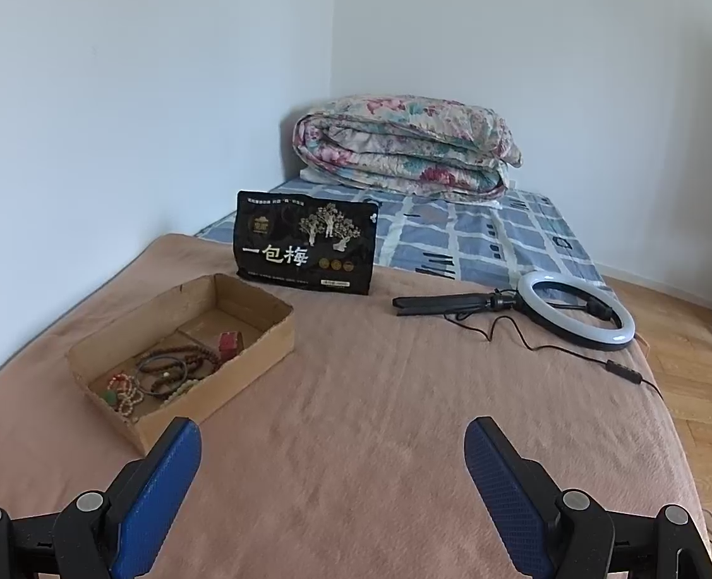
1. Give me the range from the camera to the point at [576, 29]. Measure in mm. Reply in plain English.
In this image, the depth of the point at [576, 29] is roughly 1174 mm.
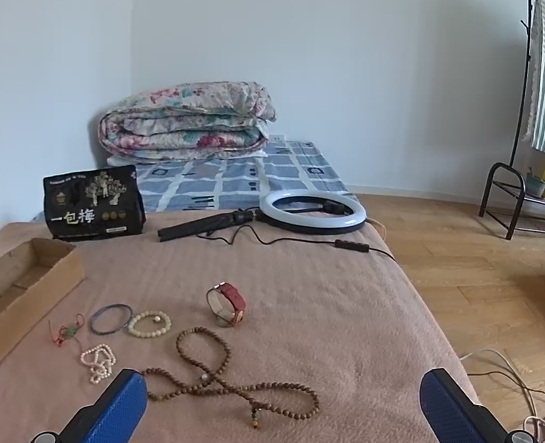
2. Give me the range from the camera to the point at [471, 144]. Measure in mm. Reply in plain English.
In this image, the depth of the point at [471, 144] is roughly 1778 mm.
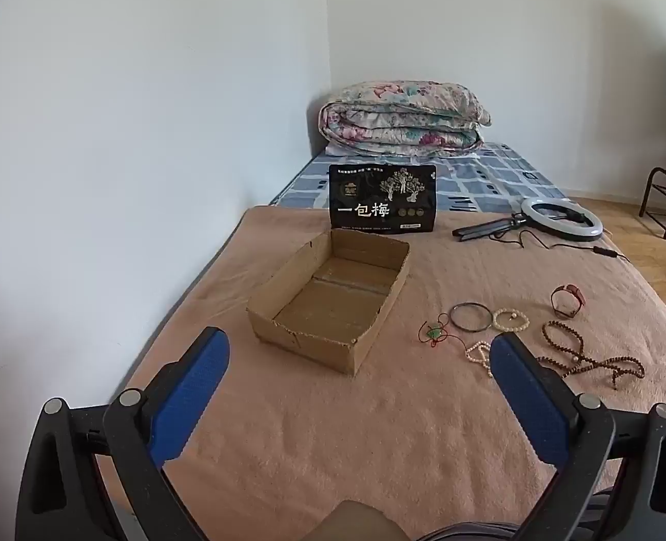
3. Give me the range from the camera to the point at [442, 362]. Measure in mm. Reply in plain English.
In this image, the depth of the point at [442, 362] is roughly 396 mm.
